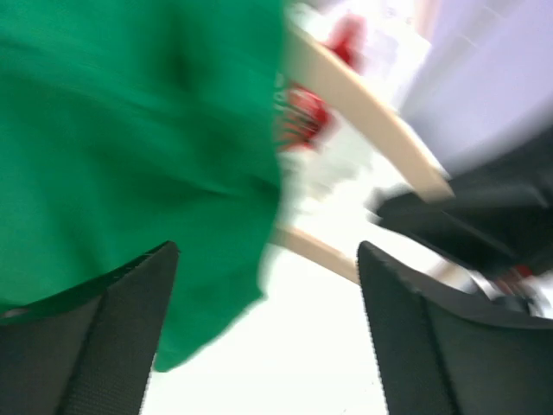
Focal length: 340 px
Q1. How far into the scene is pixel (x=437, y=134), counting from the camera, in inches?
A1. 30.5

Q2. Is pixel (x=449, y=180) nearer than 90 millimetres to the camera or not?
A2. No.

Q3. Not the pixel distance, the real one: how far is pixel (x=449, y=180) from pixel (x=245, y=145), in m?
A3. 0.124

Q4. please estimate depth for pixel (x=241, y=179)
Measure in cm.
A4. 16.9

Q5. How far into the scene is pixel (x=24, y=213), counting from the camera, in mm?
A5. 155

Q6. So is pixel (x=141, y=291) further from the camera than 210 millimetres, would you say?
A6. No.

